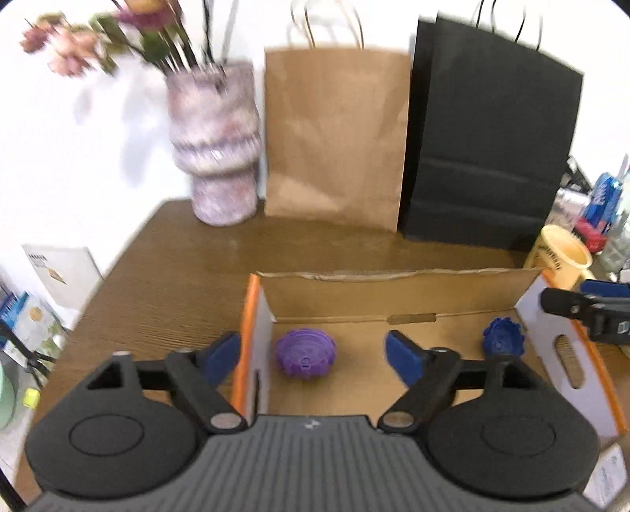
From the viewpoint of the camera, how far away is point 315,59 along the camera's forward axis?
322 mm

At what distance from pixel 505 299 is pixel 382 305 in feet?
0.531

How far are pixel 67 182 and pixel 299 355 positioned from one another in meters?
0.691

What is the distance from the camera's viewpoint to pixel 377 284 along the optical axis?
26.9 cm

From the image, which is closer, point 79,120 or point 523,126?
point 523,126

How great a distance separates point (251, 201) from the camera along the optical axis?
0.442 meters

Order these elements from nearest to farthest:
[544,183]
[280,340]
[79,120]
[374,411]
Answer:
[374,411]
[280,340]
[544,183]
[79,120]

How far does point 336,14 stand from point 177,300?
0.440 metres

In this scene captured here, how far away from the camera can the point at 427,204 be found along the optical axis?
0.384m

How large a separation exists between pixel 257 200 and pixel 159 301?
9.00 inches

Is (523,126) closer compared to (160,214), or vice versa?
(523,126)

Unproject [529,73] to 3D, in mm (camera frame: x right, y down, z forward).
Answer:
(276, -242, 238)

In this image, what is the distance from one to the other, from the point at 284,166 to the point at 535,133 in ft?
1.227

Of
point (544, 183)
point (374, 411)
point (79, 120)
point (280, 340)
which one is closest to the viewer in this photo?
point (374, 411)

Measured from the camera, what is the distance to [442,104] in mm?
295

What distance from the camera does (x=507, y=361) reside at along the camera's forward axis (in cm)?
7.9

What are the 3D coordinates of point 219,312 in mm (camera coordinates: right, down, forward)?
(-103, 55, 309)

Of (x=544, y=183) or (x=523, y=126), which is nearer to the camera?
(x=523, y=126)

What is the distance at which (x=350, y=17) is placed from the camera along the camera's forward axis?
30.6 centimetres

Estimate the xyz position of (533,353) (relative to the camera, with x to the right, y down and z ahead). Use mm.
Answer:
(255, 105, 257)

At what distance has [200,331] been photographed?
28.8 cm

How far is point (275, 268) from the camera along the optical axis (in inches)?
14.43

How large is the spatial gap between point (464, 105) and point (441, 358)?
1.095 feet
